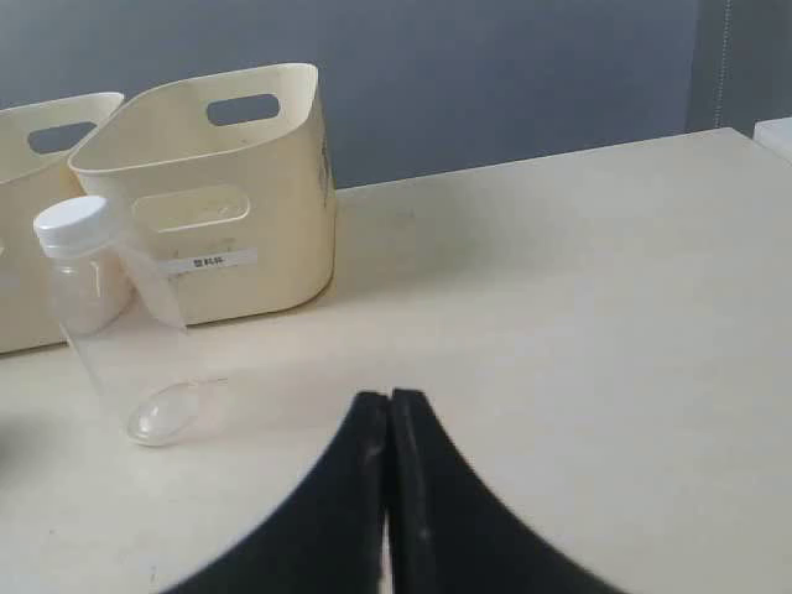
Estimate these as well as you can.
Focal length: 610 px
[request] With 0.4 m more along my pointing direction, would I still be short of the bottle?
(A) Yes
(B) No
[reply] (B) No
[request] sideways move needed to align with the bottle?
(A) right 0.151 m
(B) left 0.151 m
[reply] (B) left 0.151 m
